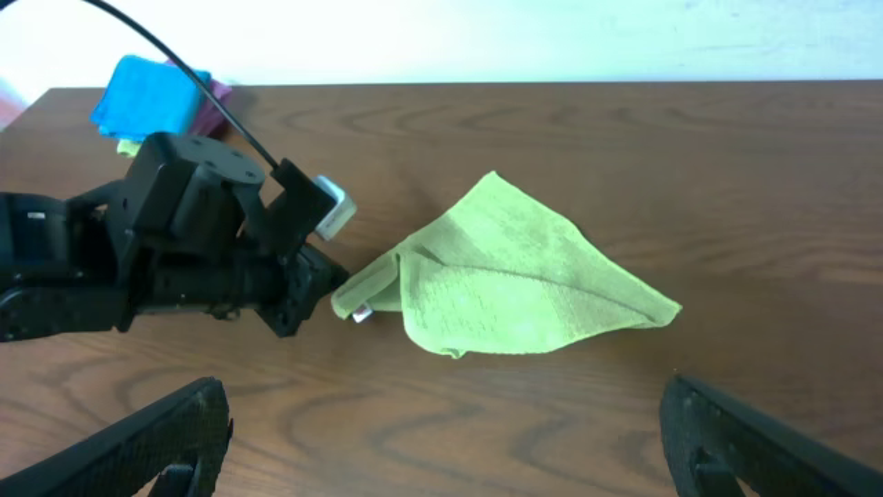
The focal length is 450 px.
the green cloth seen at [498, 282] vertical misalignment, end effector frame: down 16.7 centimetres
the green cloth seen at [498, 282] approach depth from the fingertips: 35.8 centimetres
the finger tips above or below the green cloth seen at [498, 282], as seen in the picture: below
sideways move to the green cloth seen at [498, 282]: right 6.4 centimetres
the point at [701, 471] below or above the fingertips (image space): below
